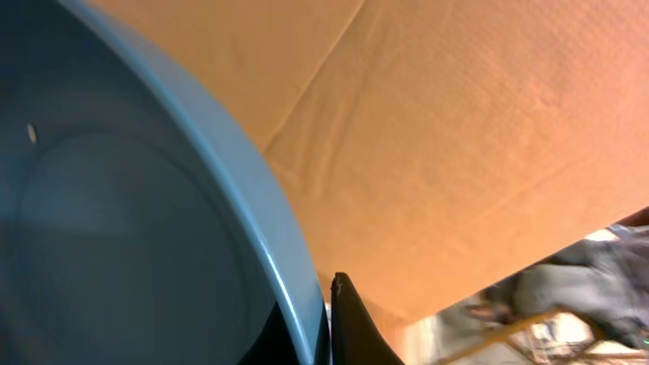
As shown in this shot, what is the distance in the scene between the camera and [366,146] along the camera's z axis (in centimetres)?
40.0

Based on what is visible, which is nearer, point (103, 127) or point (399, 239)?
point (103, 127)

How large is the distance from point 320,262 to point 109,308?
44.2cm

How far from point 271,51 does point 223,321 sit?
0.305 m

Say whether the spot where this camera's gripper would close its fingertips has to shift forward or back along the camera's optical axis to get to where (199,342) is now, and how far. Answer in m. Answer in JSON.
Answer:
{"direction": "forward", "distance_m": 0.023}

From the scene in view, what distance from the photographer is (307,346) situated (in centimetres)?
6.1

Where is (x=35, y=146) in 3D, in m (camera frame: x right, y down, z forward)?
(-0.107, -0.013, 0.122)

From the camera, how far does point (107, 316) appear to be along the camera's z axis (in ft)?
0.428

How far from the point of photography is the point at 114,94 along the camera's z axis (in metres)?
0.100

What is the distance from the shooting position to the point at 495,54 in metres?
0.310

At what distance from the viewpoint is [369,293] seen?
1.916 feet

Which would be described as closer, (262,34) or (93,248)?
(93,248)

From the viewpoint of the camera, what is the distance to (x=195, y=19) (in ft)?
1.139

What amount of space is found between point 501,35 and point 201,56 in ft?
1.014

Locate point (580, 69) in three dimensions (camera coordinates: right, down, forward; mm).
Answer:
(242, -104, 303)

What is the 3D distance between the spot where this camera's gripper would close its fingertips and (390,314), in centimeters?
57.6

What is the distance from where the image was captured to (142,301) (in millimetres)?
122

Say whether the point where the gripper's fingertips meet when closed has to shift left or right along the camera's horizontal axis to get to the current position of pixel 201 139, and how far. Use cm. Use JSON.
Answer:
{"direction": "left", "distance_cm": 2.2}

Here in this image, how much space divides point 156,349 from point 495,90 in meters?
0.351

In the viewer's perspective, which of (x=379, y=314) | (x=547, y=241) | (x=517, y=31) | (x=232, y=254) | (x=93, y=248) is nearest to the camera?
(x=232, y=254)

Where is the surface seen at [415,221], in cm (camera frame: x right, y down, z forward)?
(13.1, 5.7, 46.0)

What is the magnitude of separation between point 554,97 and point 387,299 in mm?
411

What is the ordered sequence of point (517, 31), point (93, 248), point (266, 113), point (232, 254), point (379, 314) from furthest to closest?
point (379, 314) > point (266, 113) > point (517, 31) > point (93, 248) > point (232, 254)

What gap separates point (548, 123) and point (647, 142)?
9.9cm

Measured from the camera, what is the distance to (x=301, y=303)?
0.217 feet

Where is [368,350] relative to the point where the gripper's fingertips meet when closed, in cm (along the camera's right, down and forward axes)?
(0.8, -0.5, -3.8)

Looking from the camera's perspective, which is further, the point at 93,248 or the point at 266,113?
the point at 266,113
